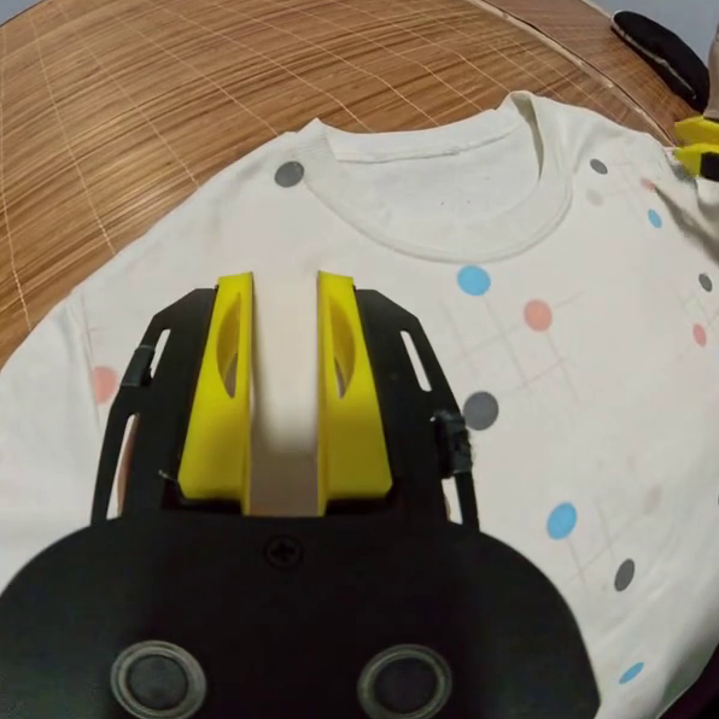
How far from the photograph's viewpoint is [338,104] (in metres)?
0.238

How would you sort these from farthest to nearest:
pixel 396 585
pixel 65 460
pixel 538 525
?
pixel 538 525 > pixel 65 460 > pixel 396 585

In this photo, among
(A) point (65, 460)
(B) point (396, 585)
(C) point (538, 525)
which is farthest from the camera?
(C) point (538, 525)

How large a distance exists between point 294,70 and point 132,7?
445mm

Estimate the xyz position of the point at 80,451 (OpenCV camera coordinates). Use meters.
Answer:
(-0.142, 0.058, 0.139)

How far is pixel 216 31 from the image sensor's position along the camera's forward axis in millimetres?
261

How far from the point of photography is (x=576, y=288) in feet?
0.712

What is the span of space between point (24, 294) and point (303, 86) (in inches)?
11.67

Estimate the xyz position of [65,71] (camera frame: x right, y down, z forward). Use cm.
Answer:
(-37.1, -36.1, 21.6)

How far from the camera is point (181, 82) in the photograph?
0.226 metres

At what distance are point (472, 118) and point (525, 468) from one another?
0.270 metres

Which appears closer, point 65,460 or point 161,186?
point 65,460

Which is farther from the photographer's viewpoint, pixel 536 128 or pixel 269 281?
pixel 536 128

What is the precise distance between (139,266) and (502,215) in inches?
9.79

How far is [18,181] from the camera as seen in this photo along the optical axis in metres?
0.170

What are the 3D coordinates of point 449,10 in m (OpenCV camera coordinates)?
(0.178, -0.513, 0.338)

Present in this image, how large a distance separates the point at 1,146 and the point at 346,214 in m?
0.392

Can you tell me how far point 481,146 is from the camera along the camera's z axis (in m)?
0.240

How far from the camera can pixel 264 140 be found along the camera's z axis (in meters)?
0.216

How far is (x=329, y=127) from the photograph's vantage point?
0.714 ft

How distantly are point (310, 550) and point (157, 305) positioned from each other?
0.540 feet

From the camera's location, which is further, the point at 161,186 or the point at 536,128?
the point at 536,128

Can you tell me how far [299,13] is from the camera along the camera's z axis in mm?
289
